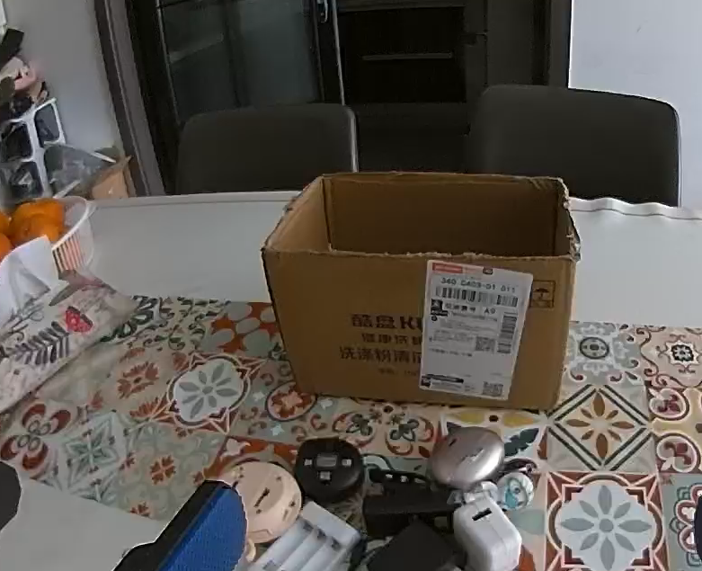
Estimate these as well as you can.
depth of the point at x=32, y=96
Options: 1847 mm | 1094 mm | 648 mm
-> 1847 mm
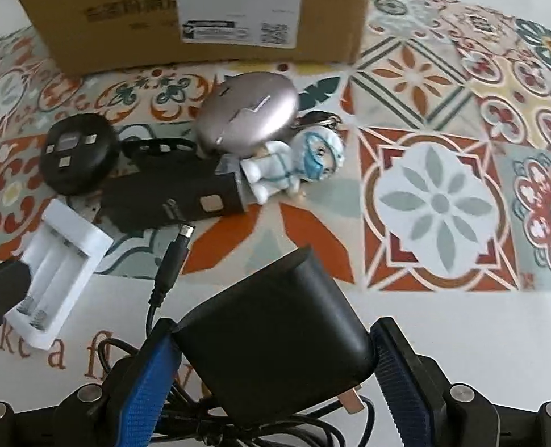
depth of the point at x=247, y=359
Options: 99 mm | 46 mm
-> 99 mm
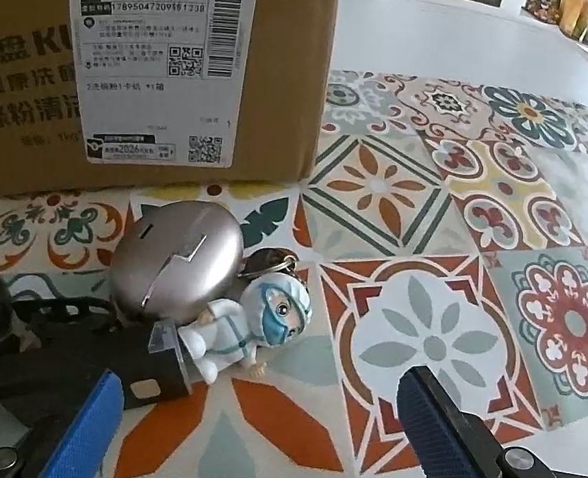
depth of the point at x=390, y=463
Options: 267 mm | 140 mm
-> 140 mm
